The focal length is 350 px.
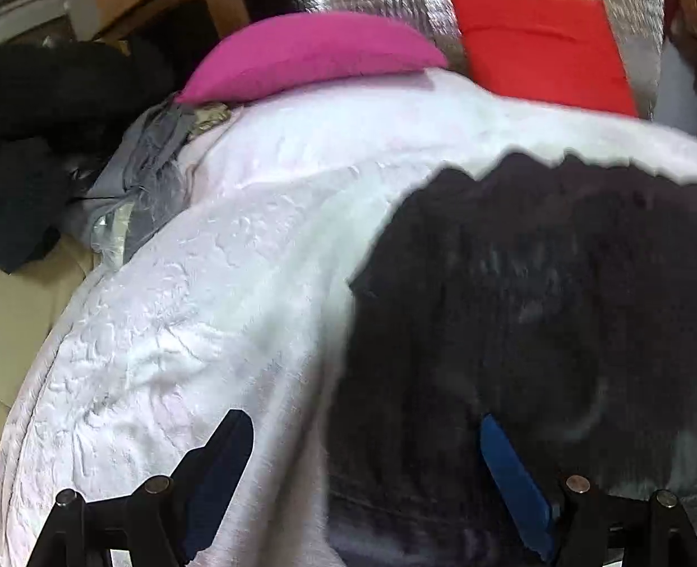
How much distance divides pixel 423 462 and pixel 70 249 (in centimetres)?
55.2

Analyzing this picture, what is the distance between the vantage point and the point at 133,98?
423 mm

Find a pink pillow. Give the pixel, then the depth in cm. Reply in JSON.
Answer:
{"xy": [309, 54], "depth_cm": 40.6}

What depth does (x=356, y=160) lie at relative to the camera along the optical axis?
43.9 cm

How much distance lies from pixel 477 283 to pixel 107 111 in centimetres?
56.7

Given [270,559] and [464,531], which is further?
[270,559]

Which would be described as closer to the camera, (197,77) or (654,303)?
(654,303)

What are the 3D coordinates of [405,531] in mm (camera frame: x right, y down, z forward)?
(19, 83, 94)

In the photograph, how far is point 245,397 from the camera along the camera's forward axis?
19.5 centimetres

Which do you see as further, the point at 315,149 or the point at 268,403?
the point at 315,149

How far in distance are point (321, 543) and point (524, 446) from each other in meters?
0.12

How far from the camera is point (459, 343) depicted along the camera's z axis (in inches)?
5.57

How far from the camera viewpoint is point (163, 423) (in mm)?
200

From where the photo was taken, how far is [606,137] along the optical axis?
37.2cm

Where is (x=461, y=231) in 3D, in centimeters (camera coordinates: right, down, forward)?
(6.2, -3.0, 18.2)

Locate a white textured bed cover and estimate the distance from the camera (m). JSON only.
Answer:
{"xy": [186, 319], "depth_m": 0.273}

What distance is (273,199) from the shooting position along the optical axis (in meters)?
0.40

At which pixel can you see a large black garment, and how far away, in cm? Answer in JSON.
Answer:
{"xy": [579, 329], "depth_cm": 12.5}

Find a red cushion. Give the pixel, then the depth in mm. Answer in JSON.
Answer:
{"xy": [540, 49], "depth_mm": 526}

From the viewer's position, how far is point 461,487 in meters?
0.10

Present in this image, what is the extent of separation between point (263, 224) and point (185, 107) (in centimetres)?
32.5
